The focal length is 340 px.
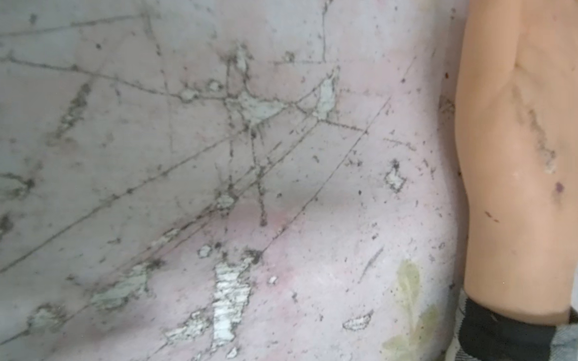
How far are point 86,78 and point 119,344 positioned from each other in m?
0.075

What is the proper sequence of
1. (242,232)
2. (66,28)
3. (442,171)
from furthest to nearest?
(442,171), (242,232), (66,28)

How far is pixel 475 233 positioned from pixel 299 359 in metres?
0.090

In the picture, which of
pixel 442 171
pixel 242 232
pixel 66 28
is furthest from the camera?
pixel 442 171

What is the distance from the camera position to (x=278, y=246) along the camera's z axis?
0.406 ft

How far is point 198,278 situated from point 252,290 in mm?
20

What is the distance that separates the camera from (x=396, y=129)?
132 mm

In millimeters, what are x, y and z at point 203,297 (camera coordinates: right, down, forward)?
(-28, 38, 118)

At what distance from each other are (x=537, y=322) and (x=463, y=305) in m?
0.030

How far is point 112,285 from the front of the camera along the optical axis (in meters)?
0.107

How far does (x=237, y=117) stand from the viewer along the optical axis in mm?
110

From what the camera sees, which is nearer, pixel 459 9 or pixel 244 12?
pixel 244 12

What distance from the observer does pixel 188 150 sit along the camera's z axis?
0.351 ft

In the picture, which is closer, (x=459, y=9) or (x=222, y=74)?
(x=222, y=74)

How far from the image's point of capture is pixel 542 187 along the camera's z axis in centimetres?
11.6

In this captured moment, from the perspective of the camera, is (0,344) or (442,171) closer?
(0,344)

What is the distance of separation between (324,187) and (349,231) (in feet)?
0.071

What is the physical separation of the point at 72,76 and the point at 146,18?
0.077 feet

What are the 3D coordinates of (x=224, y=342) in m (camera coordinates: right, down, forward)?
(-0.023, 0.055, 0.124)

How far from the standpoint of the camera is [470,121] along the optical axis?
4.65 inches

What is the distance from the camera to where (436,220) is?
0.150 m

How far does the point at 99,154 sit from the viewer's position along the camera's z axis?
0.099m

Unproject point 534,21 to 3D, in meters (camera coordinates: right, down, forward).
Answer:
(0.087, -0.052, 0.112)
